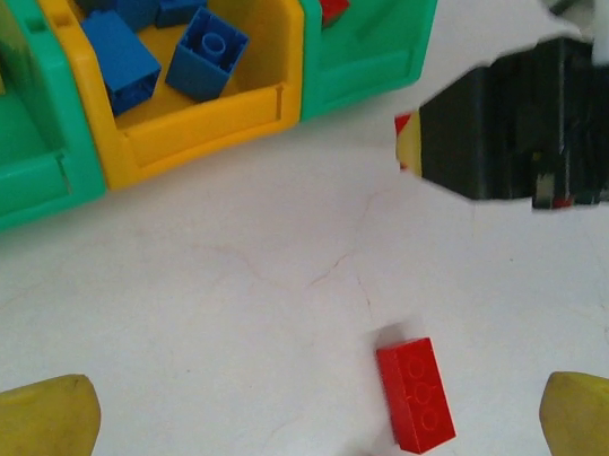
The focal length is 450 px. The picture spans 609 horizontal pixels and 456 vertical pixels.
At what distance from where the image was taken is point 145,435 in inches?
8.61

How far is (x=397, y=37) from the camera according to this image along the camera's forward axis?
323mm

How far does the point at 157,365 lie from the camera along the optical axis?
0.755 ft

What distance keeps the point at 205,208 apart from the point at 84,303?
0.272 ft

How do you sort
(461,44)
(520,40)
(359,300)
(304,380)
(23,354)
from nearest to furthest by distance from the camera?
(23,354), (304,380), (359,300), (461,44), (520,40)

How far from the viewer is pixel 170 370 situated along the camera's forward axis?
0.232 m

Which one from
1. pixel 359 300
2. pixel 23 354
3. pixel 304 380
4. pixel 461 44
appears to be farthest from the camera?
pixel 461 44

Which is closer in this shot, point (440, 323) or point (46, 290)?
point (46, 290)

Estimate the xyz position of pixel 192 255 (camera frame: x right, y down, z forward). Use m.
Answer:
(-0.064, 0.016, 0.254)

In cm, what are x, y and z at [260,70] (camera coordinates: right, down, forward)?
(-2.6, -9.5, 26.7)

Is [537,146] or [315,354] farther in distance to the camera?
[315,354]

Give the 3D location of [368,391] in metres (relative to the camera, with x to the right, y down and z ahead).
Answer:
(0.041, 0.104, 0.281)

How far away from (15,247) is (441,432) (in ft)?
0.852

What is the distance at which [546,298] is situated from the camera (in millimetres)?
383

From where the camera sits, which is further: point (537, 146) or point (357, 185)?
point (357, 185)

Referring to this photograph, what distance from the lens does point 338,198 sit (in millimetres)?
310

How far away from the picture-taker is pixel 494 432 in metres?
0.317

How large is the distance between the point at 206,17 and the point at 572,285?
0.381 meters

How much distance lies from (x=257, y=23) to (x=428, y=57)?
8.02 inches

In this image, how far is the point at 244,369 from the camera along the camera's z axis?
249 millimetres

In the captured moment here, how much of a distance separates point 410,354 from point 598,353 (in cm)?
23.6

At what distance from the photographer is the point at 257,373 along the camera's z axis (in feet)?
0.827

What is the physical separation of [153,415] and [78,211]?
0.367 feet
